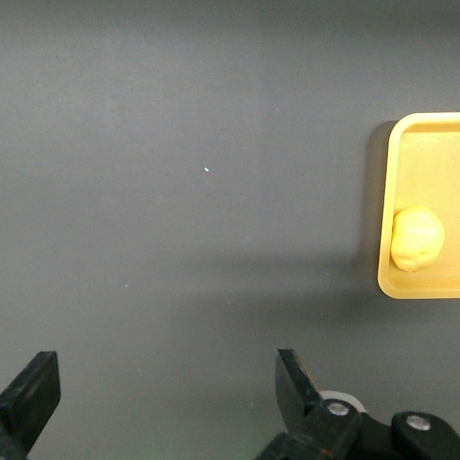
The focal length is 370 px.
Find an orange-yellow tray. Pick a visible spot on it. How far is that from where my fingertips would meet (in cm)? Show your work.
Where the fingertips would meet: pixel (168, 374), depth: about 16.4 cm
Orange-yellow tray: pixel (441, 163), depth: about 53.3 cm
Forward = object depth - fingertip depth = 53.3 - 16.4 = 36.9 cm
Right of the fingertips: about 37.2 cm
Down from the fingertips: about -16.5 cm
Total distance = sqrt(forward^2 + right^2 + down^2) = sqrt(36.9^2 + 37.2^2 + (-16.5)^2) = 54.9 cm
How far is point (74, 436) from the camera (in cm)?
63.0
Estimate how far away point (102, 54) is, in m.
0.510
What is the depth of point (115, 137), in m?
0.532
